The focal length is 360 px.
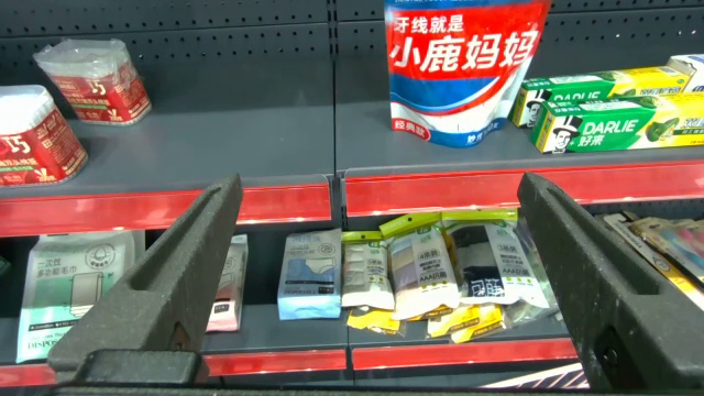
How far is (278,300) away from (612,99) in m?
0.590

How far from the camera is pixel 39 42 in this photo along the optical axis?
0.555m

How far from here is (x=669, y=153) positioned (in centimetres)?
38.9

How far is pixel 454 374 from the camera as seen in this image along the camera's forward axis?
2.369 ft

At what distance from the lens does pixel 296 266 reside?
0.740 m

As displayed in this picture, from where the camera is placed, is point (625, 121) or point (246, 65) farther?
point (246, 65)

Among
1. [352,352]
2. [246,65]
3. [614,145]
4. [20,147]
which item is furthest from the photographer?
[352,352]

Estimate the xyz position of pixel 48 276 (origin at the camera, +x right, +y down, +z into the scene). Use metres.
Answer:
(-0.561, 0.149, 0.680)

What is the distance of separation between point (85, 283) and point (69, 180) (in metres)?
0.396

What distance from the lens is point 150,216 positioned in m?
0.378

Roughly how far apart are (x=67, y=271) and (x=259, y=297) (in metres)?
0.350

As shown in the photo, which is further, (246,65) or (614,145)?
(246,65)

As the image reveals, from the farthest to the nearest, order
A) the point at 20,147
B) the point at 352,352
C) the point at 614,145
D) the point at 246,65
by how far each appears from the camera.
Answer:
the point at 352,352
the point at 246,65
the point at 614,145
the point at 20,147

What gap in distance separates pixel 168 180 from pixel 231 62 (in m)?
0.286

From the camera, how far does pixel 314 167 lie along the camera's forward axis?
0.379 m

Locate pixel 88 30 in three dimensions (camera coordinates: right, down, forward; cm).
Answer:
(-39.1, -24.4, 54.6)

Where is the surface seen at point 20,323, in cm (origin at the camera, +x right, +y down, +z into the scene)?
(-58.9, 22.7, 65.6)

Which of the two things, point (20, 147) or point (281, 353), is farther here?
point (281, 353)

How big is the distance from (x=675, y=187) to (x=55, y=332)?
92.8 cm

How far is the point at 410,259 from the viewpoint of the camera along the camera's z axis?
0.729 metres

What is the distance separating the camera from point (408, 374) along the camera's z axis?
0.721m

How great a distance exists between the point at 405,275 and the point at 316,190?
1.321ft

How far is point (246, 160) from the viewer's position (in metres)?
0.396
